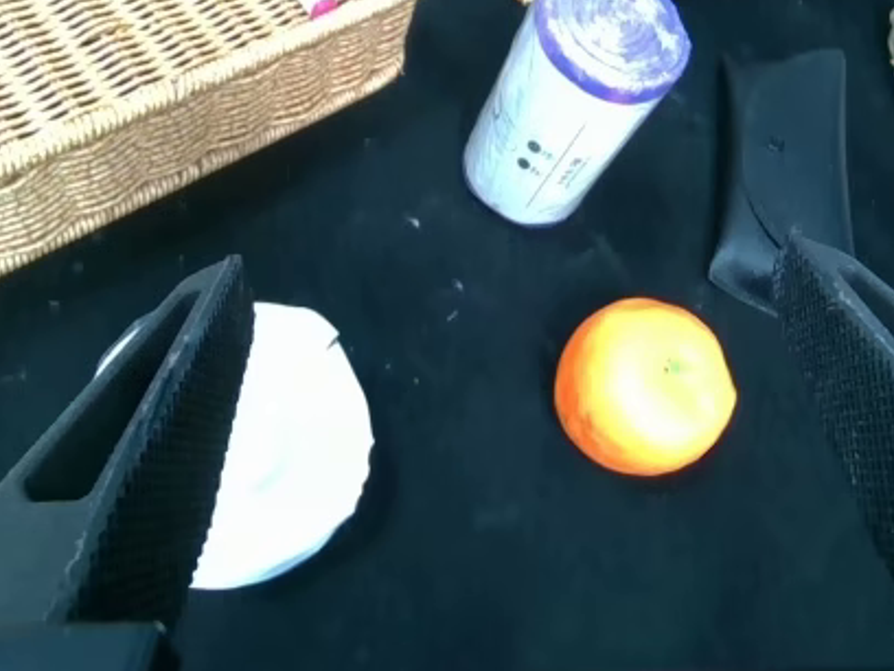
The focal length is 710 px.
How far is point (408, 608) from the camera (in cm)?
27.1
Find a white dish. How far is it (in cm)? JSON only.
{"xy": [294, 450], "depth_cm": 25.5}
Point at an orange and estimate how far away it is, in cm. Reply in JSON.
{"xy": [645, 384], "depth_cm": 28.3}
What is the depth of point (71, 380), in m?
0.27
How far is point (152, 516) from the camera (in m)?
0.08
